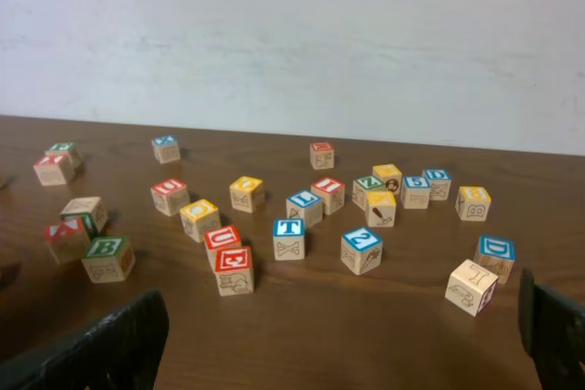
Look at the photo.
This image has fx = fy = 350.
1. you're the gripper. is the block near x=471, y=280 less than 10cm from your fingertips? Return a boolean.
false
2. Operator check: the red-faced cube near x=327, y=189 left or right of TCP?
left
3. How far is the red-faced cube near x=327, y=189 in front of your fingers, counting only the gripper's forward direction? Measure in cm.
approx. 30.8cm
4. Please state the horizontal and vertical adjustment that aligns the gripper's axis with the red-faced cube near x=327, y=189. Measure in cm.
left: 1.7cm and down: 9.6cm
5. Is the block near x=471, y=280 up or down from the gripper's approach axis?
down
